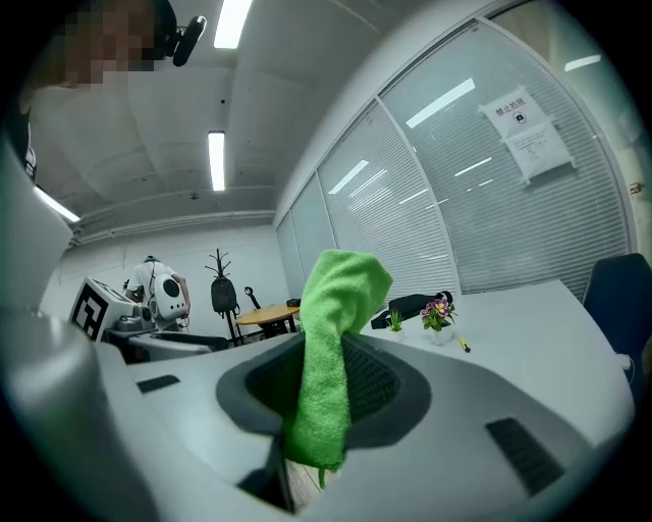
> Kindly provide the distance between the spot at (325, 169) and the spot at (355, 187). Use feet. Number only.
1.9
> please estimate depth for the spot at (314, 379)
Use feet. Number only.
0.3
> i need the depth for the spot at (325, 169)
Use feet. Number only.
5.5
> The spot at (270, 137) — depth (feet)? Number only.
7.3
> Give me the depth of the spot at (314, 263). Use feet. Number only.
7.3
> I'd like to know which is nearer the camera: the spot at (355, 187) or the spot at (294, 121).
spot at (355, 187)
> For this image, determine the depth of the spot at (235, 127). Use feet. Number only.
6.0
